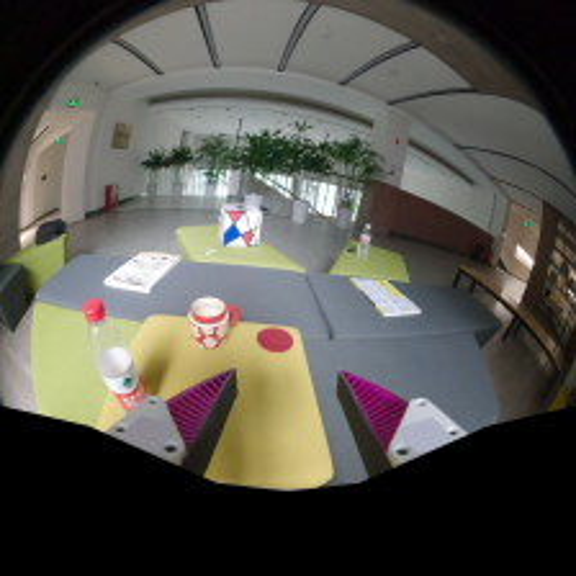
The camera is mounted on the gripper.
distance from camera to the point at x=381, y=227: 4.6 m
the yellow table at x=271, y=425 depth value: 0.3 m
viewer distance to the red lid at x=276, y=338: 0.6 m
the cup at x=209, y=320 camera depth: 0.4 m
depth of the point at x=163, y=351: 0.4 m
